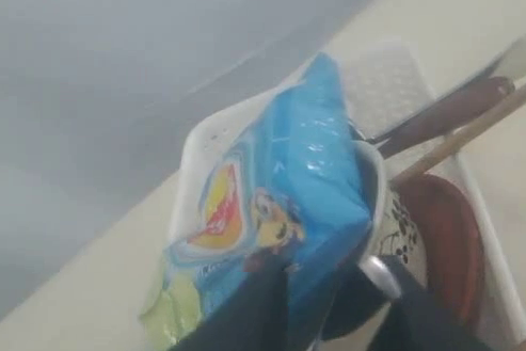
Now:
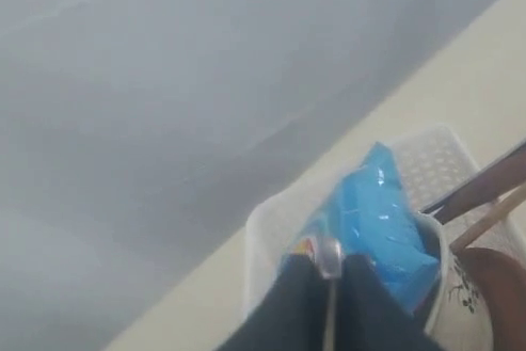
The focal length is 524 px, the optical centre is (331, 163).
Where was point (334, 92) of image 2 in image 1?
[291, 32]
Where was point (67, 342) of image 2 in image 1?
[8, 291]
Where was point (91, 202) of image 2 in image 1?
[26, 143]
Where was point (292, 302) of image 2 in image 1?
on the gripper
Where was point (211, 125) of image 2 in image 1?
[158, 63]
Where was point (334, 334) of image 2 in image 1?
on the gripper
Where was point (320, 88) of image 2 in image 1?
[276, 26]
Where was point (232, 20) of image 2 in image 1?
out of view
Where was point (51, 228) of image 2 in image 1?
out of view
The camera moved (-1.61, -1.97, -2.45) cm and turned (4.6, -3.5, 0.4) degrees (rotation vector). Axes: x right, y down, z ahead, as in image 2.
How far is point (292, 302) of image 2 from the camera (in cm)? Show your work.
Match in image 1: it moves with the camera, so can't triangulate
Depth by eye ≈ 9.2 cm
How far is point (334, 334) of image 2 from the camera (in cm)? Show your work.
Match in image 1: it moves with the camera, so can't triangulate
Depth by eye ≈ 9.9 cm
